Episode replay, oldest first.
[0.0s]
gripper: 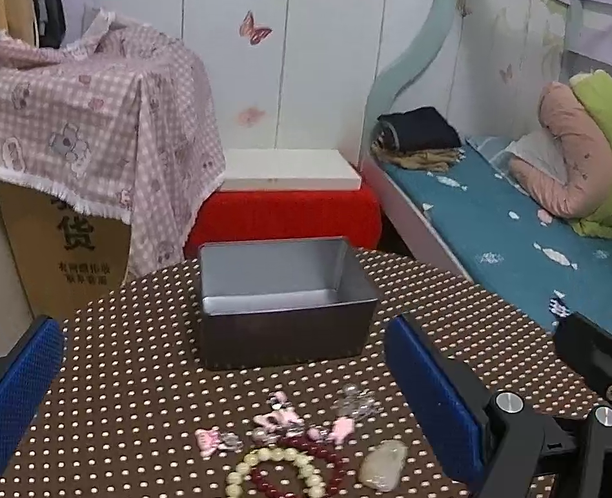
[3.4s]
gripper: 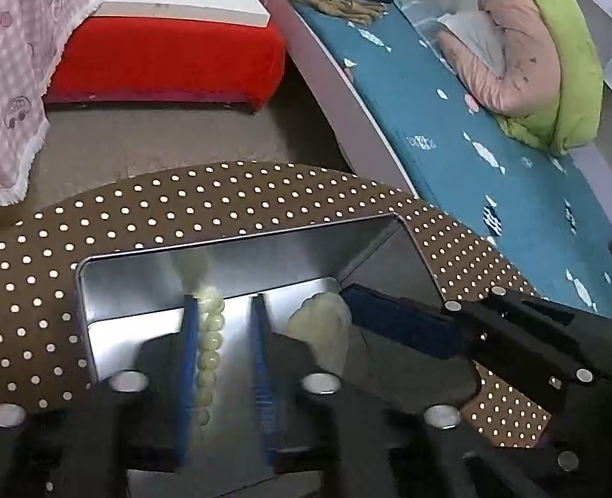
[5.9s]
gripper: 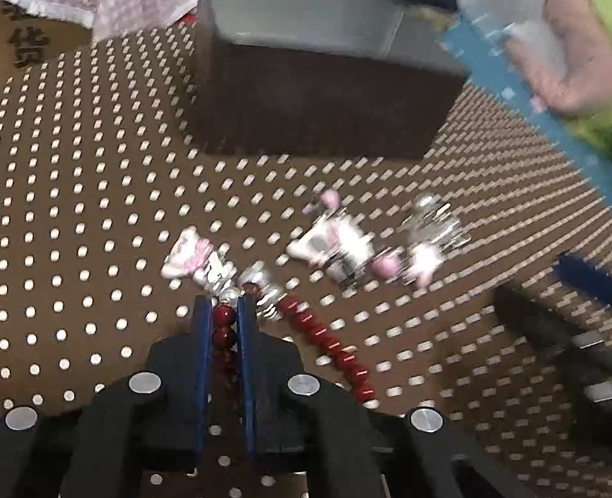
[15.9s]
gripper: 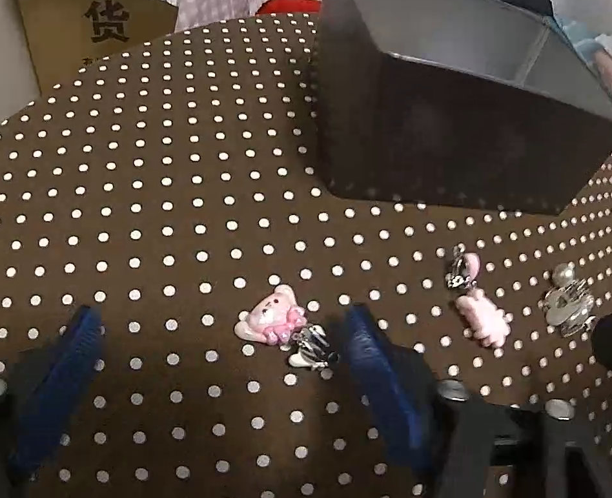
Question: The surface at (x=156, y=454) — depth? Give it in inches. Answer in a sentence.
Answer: In this image, the depth of the surface at (x=156, y=454) is roughly 3.9 inches.

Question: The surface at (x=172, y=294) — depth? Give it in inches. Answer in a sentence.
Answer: The surface at (x=172, y=294) lies at roughly 5.0 inches from the camera.

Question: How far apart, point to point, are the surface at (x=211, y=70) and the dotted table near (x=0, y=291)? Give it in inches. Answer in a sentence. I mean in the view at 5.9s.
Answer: The distance separating the surface at (x=211, y=70) and the dotted table near (x=0, y=291) is roughly 5.2 inches.

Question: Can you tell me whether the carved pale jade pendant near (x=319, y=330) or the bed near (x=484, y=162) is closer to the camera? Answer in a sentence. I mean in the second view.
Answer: Between the carved pale jade pendant near (x=319, y=330) and the bed near (x=484, y=162), the one that comes first in depth is the carved pale jade pendant.

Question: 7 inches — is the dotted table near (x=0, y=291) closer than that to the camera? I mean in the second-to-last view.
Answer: Yes.

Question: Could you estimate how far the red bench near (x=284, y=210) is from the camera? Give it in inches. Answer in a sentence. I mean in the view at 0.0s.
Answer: The scene depth at the red bench near (x=284, y=210) is 55.6 inches.

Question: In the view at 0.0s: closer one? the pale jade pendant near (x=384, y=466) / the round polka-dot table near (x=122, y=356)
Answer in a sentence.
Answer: Between the pale jade pendant near (x=384, y=466) and the round polka-dot table near (x=122, y=356), the lens is nearest to the pale jade pendant.

